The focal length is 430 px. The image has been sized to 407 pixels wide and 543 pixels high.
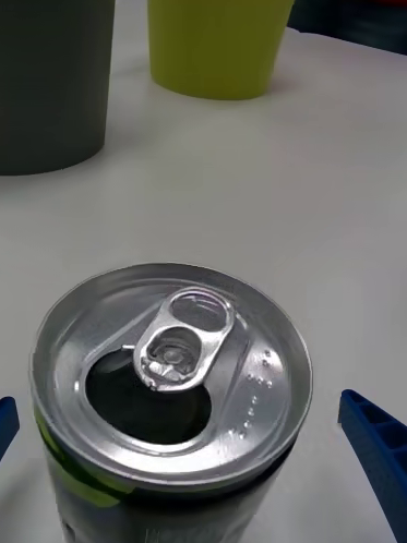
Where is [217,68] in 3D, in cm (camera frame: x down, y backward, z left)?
(-23.2, -49.7, -1.6)

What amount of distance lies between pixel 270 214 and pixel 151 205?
0.290 ft

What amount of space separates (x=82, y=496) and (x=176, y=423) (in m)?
0.021

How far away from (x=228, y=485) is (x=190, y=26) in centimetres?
50.7

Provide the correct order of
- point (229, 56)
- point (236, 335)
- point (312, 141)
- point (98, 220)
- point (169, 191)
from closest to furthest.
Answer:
1. point (236, 335)
2. point (98, 220)
3. point (169, 191)
4. point (312, 141)
5. point (229, 56)

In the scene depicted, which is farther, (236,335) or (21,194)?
(21,194)

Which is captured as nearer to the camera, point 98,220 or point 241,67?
point 98,220

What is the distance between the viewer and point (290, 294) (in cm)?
25.4

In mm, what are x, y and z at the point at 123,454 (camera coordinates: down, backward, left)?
(29, -67, 13)

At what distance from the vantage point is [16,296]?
0.225 m

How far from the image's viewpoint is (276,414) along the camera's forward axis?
76 millimetres

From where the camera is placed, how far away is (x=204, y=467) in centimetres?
6.7

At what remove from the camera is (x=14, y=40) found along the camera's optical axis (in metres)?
0.271

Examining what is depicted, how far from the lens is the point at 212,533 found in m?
0.077

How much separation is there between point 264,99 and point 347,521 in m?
0.484

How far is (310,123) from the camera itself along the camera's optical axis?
0.487m

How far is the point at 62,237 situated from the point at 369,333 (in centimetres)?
19.2

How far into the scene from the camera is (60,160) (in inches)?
13.20

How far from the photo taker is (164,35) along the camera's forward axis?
0.498 m

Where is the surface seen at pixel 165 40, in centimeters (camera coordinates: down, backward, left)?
(-26.7, -50.0, 4.4)

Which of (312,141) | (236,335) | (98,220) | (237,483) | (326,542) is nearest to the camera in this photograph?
(237,483)

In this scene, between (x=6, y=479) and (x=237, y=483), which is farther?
(x=6, y=479)

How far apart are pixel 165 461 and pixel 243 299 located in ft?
0.132
